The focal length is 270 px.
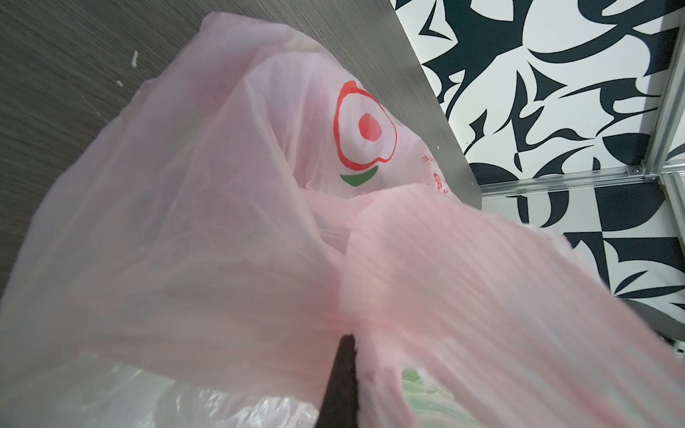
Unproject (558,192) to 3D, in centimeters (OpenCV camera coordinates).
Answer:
(69.5, -6.5, 85.0)

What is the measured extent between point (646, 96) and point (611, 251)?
1.263 ft

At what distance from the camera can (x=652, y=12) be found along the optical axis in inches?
16.84

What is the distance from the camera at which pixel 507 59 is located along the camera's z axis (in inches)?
21.80

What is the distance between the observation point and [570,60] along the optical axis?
52.8 centimetres

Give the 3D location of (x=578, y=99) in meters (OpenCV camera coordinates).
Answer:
(0.552, -0.251, 0.603)

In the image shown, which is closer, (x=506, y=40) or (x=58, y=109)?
(x=58, y=109)

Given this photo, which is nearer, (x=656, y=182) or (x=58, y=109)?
(x=58, y=109)

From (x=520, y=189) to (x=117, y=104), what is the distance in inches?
40.78

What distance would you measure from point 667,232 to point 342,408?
1049 mm

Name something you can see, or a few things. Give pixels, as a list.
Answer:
- bag [193,217]

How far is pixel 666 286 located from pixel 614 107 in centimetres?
43.4

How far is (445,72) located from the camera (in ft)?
1.983

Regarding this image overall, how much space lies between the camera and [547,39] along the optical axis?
502mm

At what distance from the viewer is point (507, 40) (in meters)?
0.518

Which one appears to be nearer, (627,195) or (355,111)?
(355,111)

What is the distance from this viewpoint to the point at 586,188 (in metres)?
0.812

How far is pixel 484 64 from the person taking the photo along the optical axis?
57.3cm
